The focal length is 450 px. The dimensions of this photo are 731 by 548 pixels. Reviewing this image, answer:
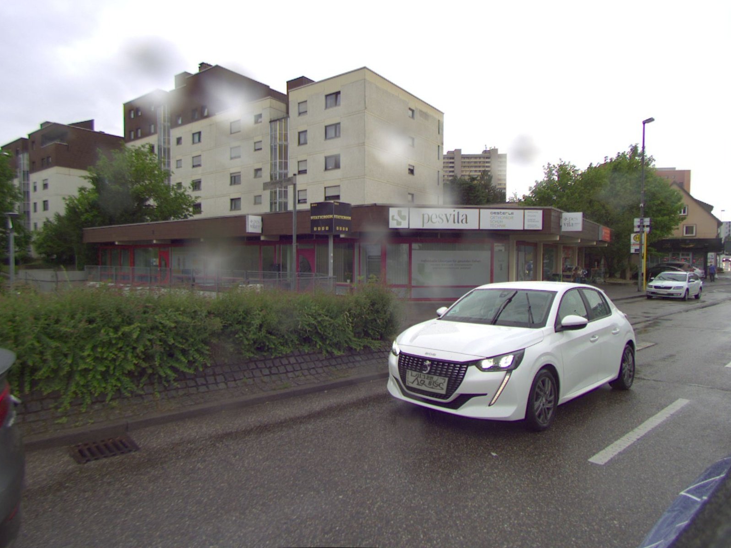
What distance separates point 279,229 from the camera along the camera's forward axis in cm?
2180

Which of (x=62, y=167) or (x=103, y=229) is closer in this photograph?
(x=103, y=229)

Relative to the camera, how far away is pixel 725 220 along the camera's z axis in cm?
6497

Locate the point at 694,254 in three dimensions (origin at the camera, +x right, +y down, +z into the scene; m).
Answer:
(36.53, -2.13, 53.57)

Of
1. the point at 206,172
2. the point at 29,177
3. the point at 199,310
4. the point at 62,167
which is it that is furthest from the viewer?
the point at 29,177

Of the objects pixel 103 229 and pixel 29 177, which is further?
pixel 29 177

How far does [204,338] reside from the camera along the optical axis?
5564 mm

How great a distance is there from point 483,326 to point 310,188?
3872 centimetres

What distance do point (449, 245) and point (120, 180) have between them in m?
30.1

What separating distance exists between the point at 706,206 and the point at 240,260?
67.8 m

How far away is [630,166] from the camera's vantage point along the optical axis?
134 feet

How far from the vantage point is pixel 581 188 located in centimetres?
4109

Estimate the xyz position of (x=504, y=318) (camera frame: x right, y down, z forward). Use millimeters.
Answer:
(1568, 479, 5296)

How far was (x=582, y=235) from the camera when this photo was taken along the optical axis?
25.7m

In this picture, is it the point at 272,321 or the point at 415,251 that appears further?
the point at 415,251

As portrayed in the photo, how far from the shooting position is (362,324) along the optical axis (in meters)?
7.61

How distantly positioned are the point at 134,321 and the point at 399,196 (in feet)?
130

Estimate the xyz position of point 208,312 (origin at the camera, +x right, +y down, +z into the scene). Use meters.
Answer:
(-2.09, 0.49, 5.91)

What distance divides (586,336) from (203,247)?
25.3 meters

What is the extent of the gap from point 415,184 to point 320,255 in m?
26.1

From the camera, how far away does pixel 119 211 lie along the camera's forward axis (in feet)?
119

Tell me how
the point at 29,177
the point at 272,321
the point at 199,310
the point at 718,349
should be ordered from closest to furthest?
the point at 199,310 → the point at 272,321 → the point at 718,349 → the point at 29,177

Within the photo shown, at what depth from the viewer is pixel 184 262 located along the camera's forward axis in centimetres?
2851
